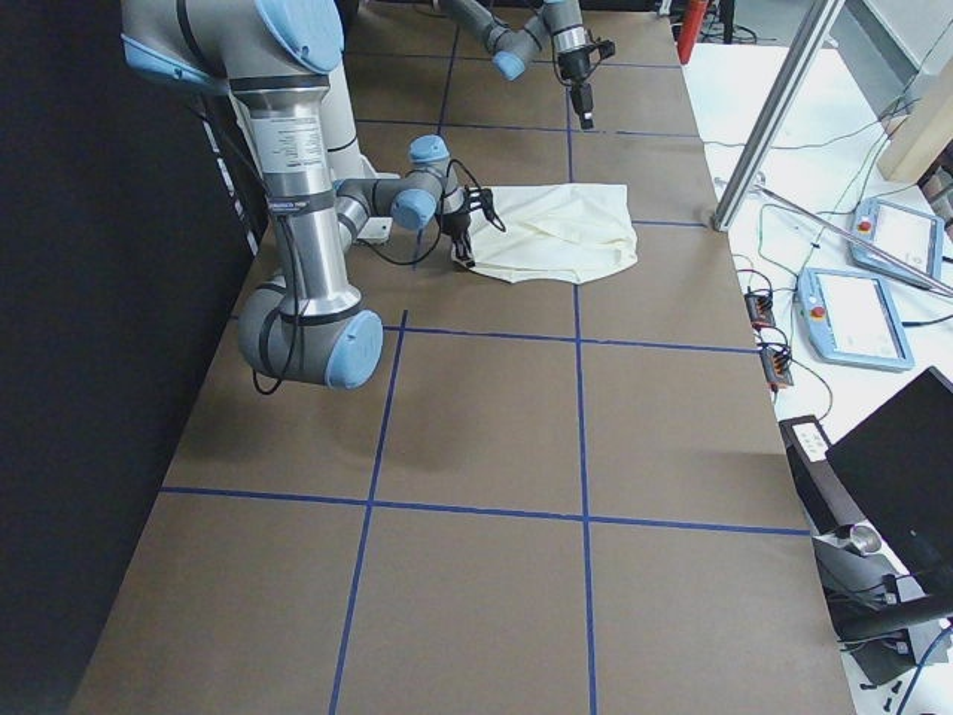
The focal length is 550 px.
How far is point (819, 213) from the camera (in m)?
1.605
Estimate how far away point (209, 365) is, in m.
1.214
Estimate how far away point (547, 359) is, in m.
1.210
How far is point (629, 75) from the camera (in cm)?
188.8
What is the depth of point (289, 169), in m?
0.671
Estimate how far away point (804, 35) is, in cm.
105.1
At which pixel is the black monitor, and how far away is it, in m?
(898, 459), 0.864 m
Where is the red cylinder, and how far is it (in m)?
(691, 24), 2.010 m
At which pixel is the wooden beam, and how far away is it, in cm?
(916, 140), 161.3 cm
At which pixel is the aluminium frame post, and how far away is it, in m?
(818, 26), 1.014 m
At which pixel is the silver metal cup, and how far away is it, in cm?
(865, 539), 106.2 cm
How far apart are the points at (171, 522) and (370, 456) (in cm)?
36.9
